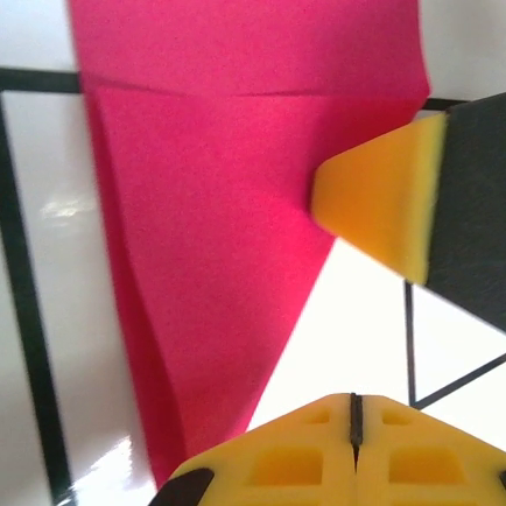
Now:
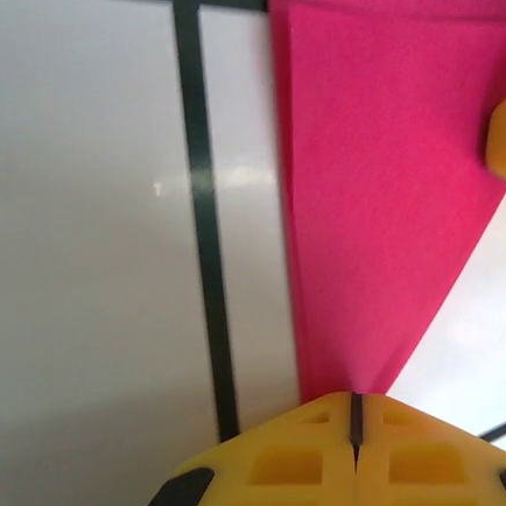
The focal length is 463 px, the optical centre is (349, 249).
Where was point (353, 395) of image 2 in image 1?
on the gripper
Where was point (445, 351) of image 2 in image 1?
[289, 378]
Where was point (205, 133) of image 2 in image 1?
[17, 204]
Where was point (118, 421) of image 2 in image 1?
out of view
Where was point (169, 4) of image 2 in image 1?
out of view
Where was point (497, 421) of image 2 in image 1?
hidden
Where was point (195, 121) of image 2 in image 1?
[5, 194]
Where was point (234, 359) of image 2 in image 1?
[63, 407]
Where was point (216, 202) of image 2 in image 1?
[33, 265]
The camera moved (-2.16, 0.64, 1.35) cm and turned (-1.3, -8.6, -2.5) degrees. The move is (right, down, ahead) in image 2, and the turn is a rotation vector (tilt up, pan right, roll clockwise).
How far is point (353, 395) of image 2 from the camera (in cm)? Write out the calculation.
Match in image 1: it moves with the camera, so can't triangulate
Depth by eye ≈ 8.9 cm
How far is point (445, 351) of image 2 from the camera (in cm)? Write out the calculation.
Match in image 1: (289, 378)
Lens distortion: small
Corrected for the turn = (289, 378) rotated by (1.3, 8.6, 2.5) degrees = (354, 364)
Shift in x = 354 - 445 = -91 px
Pixels from centre = 354 - 349 = 5 px
Depth = (focal length × move right - pixels from centre × move ahead) / shift = (463 × (-2.16) - 5 × 1.35) / (-91) = (-1000.08 - 6.75) / (-91) = -1006.83 / (-91) = 11.1 cm
